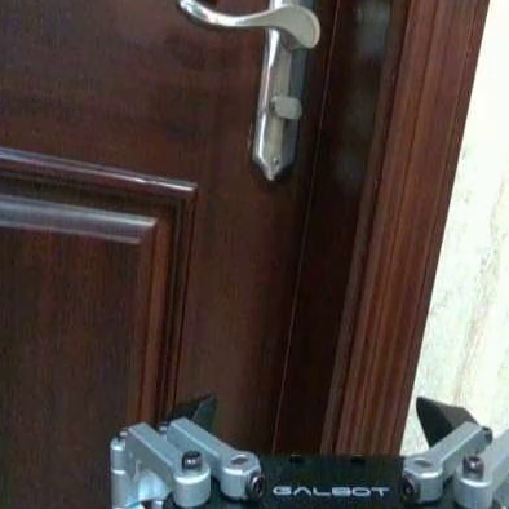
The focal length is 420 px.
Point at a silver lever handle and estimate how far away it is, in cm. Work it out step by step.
Position in the image: (295, 21)
Edges: (190, 17), (320, 29)
Span in the image = √((320 − 190)² + (29 − 17)²) = 131 px
True span ≈ 11.1 cm
Distance from the camera = focal length × true span / span in the image = 420 × 11.1 / 131 = 35.6 cm
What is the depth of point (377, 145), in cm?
35.4
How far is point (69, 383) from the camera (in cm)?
39.3
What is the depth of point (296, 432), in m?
0.438
